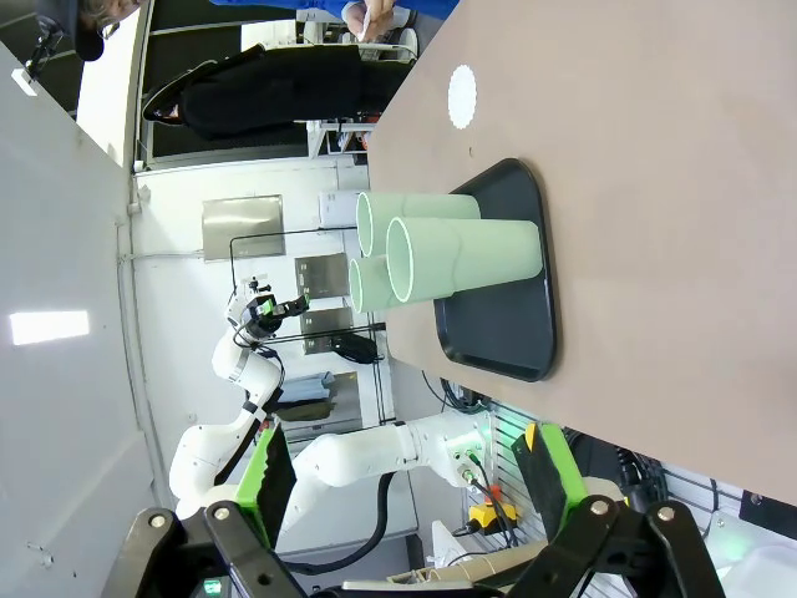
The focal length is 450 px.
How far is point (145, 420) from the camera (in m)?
3.664
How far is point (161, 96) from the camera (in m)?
1.986
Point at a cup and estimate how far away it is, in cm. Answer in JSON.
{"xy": [438, 256], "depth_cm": 42.8}
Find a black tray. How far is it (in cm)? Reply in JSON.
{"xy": [496, 329], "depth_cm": 60.9}
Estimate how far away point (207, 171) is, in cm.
405.5
